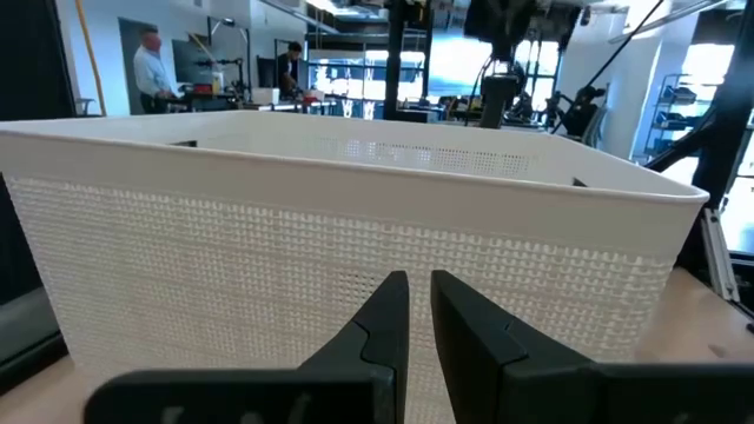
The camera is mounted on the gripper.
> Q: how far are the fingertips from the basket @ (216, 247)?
0.126 m
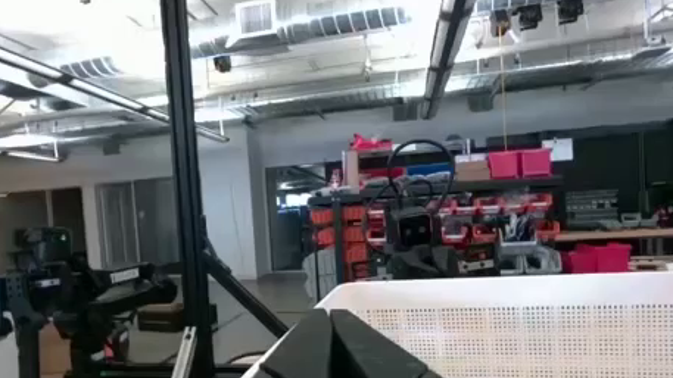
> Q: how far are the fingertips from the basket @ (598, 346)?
0.378 m
